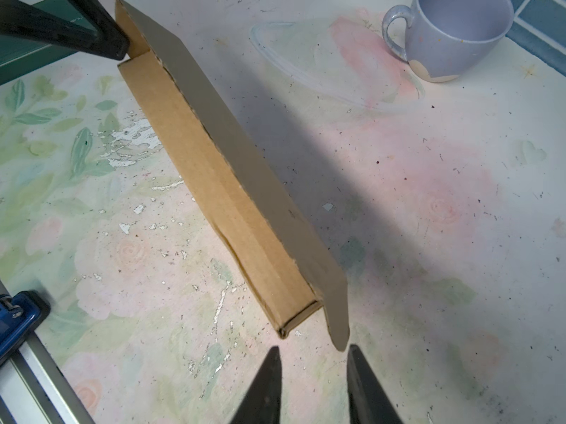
front-most of the spot at <72, 23>, the spot at <62, 336>:
spot at <72, 23>
front-most of the spot at <148, 319>, the spot at <534, 106>:
spot at <148, 319>
front-most of the spot at <370, 20>, the spot at <86, 275>:
spot at <86, 275>
the spot at <474, 72> camera distance (mm):
337
